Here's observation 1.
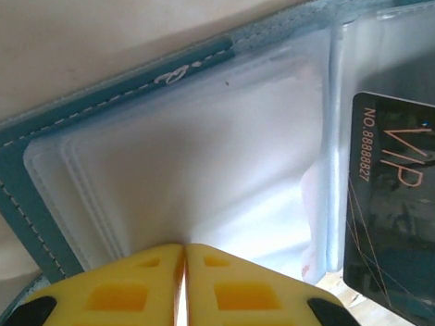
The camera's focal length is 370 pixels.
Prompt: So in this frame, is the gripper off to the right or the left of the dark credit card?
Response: left

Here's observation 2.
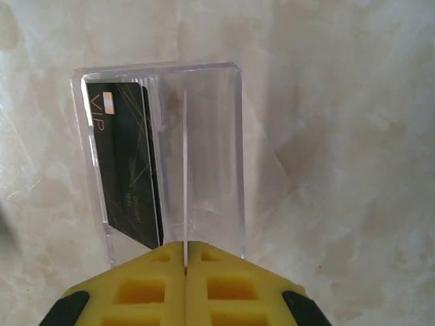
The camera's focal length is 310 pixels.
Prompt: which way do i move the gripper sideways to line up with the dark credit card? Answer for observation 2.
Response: left

